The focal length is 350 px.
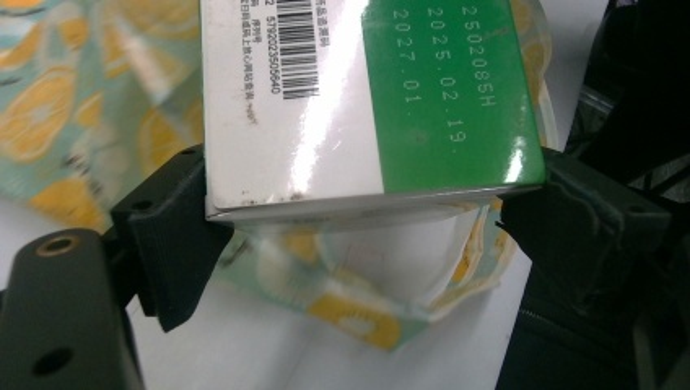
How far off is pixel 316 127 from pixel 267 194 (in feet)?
0.056

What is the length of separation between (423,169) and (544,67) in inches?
9.62

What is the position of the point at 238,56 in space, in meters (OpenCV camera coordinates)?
(-0.023, -0.031, 0.077)

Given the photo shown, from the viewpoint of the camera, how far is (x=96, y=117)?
16.0 centimetres

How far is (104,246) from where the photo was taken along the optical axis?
68 millimetres

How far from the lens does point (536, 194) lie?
0.264 ft

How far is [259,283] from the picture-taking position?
17.5cm

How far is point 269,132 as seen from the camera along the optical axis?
0.074 m

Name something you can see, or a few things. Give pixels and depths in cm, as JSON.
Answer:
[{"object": "green-and-white box", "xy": [366, 90], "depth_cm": 7.6}]

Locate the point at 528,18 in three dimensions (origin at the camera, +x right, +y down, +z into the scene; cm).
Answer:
(13.4, -13.0, 25.7)

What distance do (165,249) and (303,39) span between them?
5.3 cm

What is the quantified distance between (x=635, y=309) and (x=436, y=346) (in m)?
0.160

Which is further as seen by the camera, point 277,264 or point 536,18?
point 536,18

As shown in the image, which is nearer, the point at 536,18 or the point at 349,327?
the point at 349,327

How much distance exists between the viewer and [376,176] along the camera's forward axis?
73 millimetres

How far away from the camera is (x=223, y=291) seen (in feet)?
0.675

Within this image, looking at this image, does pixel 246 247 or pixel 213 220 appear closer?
pixel 213 220

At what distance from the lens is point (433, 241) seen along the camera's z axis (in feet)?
0.773
